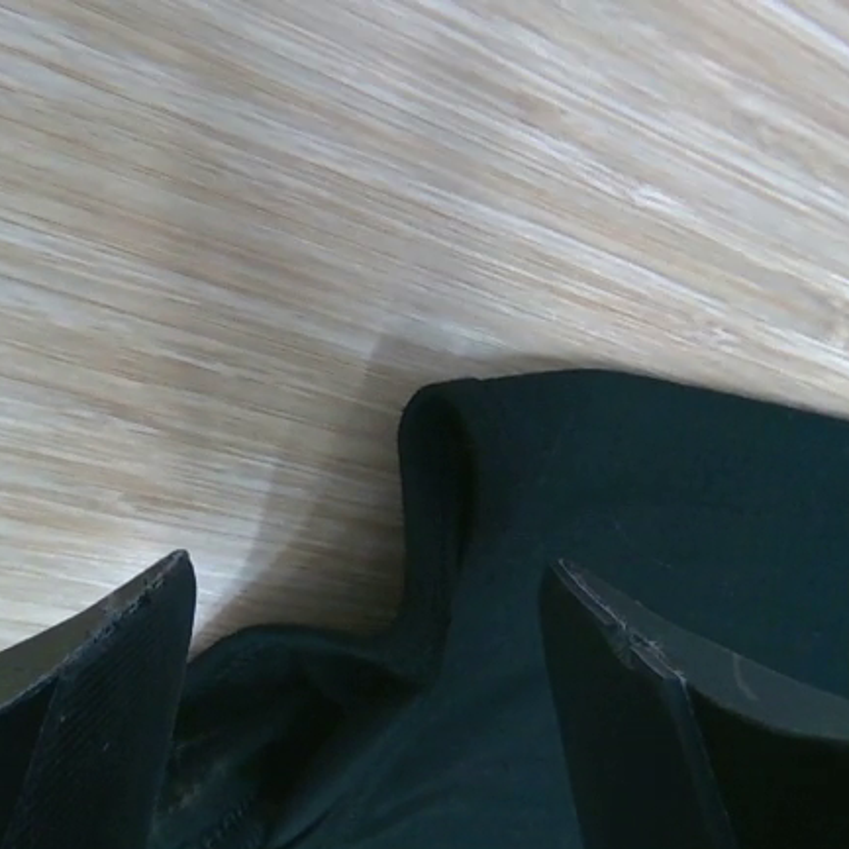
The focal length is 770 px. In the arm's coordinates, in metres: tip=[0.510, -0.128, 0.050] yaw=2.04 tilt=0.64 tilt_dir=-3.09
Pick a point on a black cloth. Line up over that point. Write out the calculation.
Black cloth: at (369, 785)
Where the gripper would land: (336, 518)
Gap right in the image ≈ 0.005 m
Gap up in the image ≈ -0.066 m
Image right, in the arm's axes = (cos(yaw), sin(yaw)) = (cos(2.04), sin(2.04)) = (-0.452, 0.892)
Image up, in the arm's axes = (-sin(yaw), cos(yaw)) = (-0.892, -0.452)
Move = gap right × image right + gap up × image up = 0.005 × (-0.452, 0.892) + (-0.066) × (-0.892, -0.452) = (0.057, 0.034) m
Goal = tip + move = (0.510, -0.128) + (0.057, 0.034) = (0.567, -0.094) m
Length of the move = √(0.057² + 0.034²) = 0.066 m
Lined up to begin with (within 0.02 m)? 0.066 ≥ 0.02, so no
